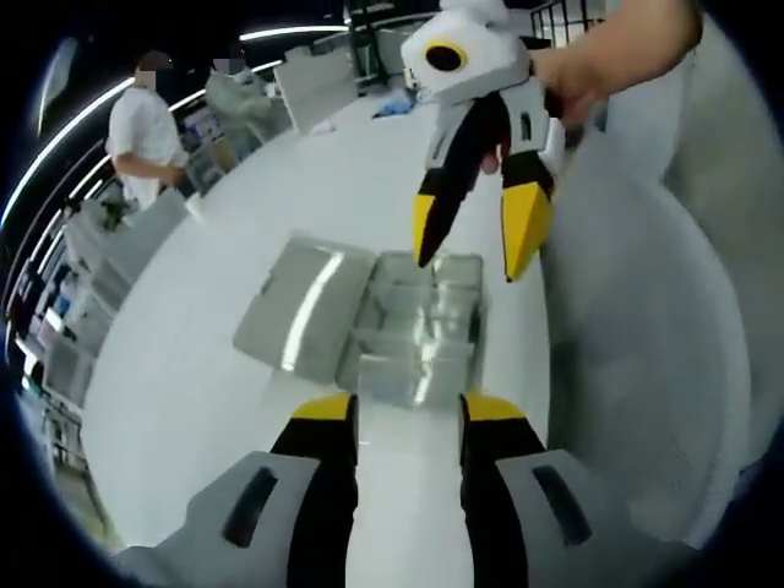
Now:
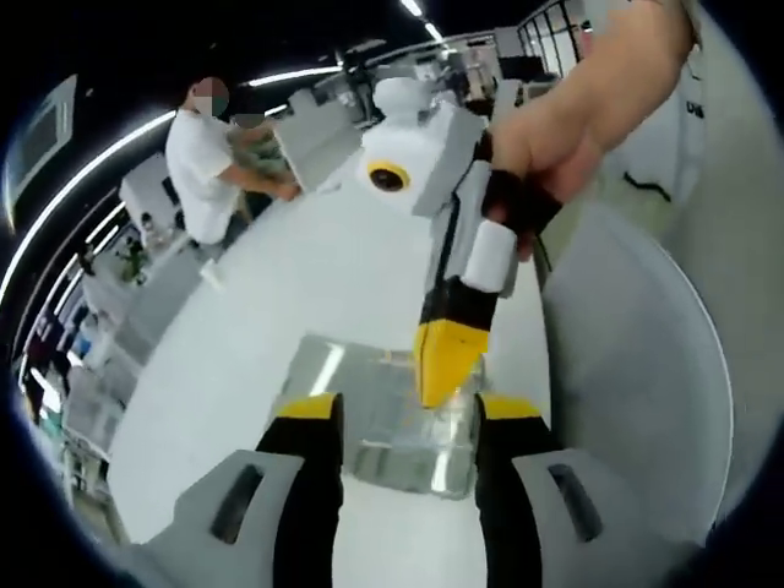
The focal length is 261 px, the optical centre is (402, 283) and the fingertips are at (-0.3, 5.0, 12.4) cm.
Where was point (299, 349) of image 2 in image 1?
[284, 252]
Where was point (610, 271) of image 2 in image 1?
[611, 209]
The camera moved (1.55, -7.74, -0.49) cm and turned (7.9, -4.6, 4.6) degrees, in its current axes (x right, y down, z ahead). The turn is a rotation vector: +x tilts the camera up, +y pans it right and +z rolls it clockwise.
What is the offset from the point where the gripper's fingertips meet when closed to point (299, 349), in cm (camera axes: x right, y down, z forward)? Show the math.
Match in image 1: (284, 252)
Lens distortion: too large to triangulate
Estimated depth ≈ 32.1 cm
Right of the camera ≈ -13.8 cm
Down from the camera ≈ 8.8 cm
From the fingertips = (right, down, depth) − fingertips = (-13.8, 8.8, 32.1) − (-0.3, 5.0, 12.4) = (-13.5, 3.8, 19.7) cm
If I closed now, would that point be between the fingertips? no
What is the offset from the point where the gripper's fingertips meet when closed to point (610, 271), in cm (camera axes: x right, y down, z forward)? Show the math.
Match in image 1: (611, 209)
Lens distortion: too large to triangulate
Estimated depth ≈ 21.6 cm
Right of the camera ≈ 22.6 cm
Down from the camera ≈ -1.3 cm
From the fingertips = (right, down, depth) − fingertips = (22.6, -1.3, 21.6) − (-0.3, 5.0, 12.4) = (22.9, -6.3, 9.2) cm
If I closed now, would that point be between the fingertips? no
